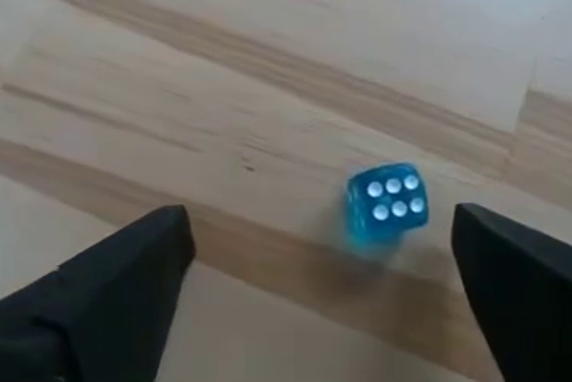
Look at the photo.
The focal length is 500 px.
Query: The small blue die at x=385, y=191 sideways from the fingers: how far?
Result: 0.009 m to the right
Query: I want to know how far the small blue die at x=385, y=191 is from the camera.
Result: 0.094 m
